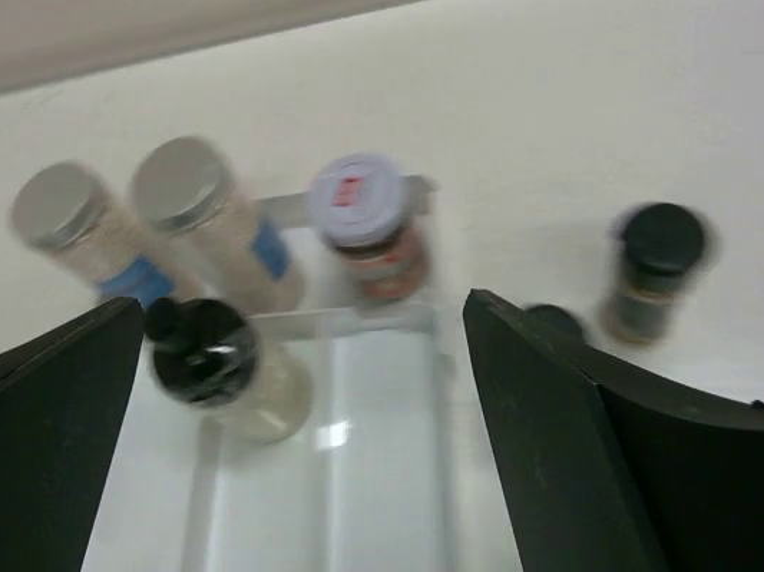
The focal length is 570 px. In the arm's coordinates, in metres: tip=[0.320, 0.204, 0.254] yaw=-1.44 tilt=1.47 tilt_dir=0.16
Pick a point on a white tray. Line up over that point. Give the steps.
White tray: pixel (344, 496)
Spot straight below the gripper: (438, 473)
Error right in the image ≈ -0.058 m
Error up in the image ≈ -0.010 m
Image right, in the arm's axes = (cos(yaw), sin(yaw)) = (cos(-1.44), sin(-1.44)) = (0.130, -0.991)
Image up, in the arm's axes = (-sin(yaw), cos(yaw)) = (0.991, 0.130)
Move = error right · image right + error up · image up = -0.058 · (0.130, -0.991) + (-0.010) · (0.991, 0.130) = (-0.017, 0.056) m
New position = tip + move = (0.320, 0.204) + (-0.017, 0.056) = (0.303, 0.260) m
Distance to move = √((-0.017)² + 0.056²) = 0.059 m
Lined up to begin with (within 0.02 m)? 0.059 ≥ 0.02, so no
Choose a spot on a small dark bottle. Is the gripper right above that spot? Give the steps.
Small dark bottle: pixel (664, 238)
Spot straight below the gripper: (438, 473)
Error right in the image ≈ 0.131 m
Error up in the image ≈ 0.074 m
Image right, in the arm's axes = (cos(yaw), sin(yaw)) = (cos(-1.44), sin(-1.44)) = (0.130, -0.991)
Image up, in the arm's axes = (-sin(yaw), cos(yaw)) = (0.991, 0.130)
Move = error right · image right + error up · image up = 0.131 · (0.130, -0.991) + 0.074 · (0.991, 0.130) = (0.090, -0.120) m
New position = tip + move = (0.320, 0.204) + (0.090, -0.120) = (0.410, 0.084) m
Distance to move = √(0.090² + (-0.120)²) = 0.150 m
Lined up (within 0.02 m)? 0.150 ≥ 0.02, so no
